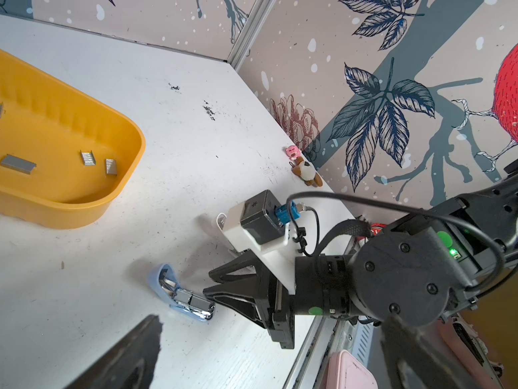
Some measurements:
In the approach direction, what's the distance between the fingertips and the yellow tray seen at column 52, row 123?
A. 39.4 centimeters
B. 85.8 centimeters
C. 26.7 centimeters
D. 58.1 centimeters

C. 26.7 centimeters

For alignment with the yellow tray, how should the TCP move sideways and vertically in the tool frame?
A. 30.1 centimeters left and 3.1 centimeters down
B. 30.1 centimeters right and 3.1 centimeters up
C. 30.1 centimeters left and 3.1 centimeters up
D. 30.1 centimeters right and 3.1 centimeters down

C. 30.1 centimeters left and 3.1 centimeters up

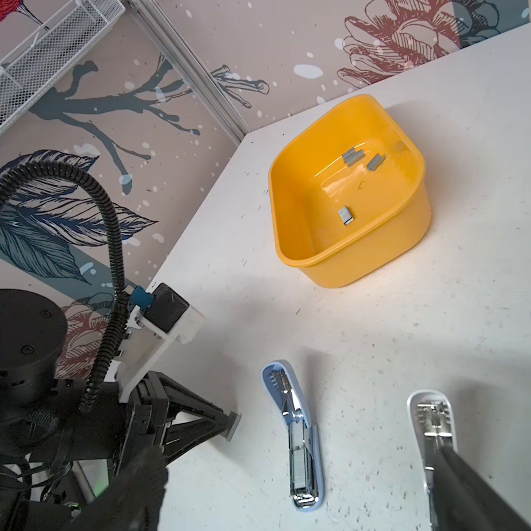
In the approach direction, what's the distance between the fingertips and the yellow tray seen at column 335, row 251?
A. 12.3 centimeters
B. 58.2 centimeters
C. 20.7 centimeters
D. 34.7 centimeters

C. 20.7 centimeters

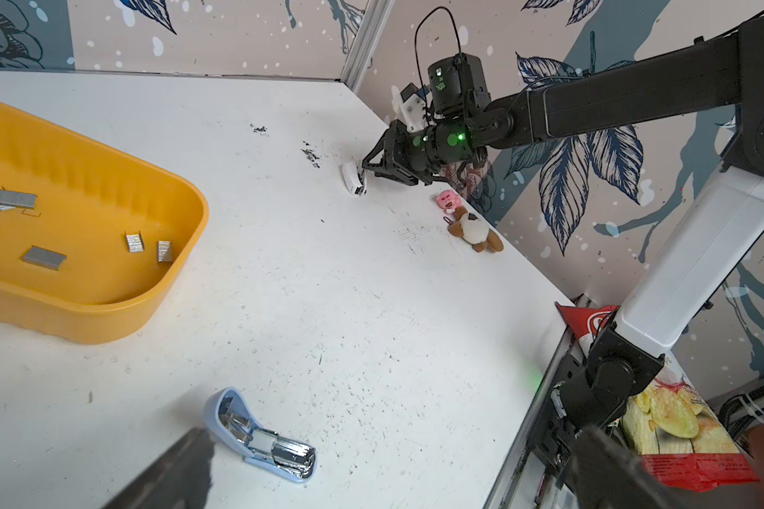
In the approach direction, what's the distance between the fingertips and the yellow tray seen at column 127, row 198?
A. 93.4 centimeters
B. 30.1 centimeters
C. 164.5 centimeters
D. 53.1 centimeters

B. 30.1 centimeters

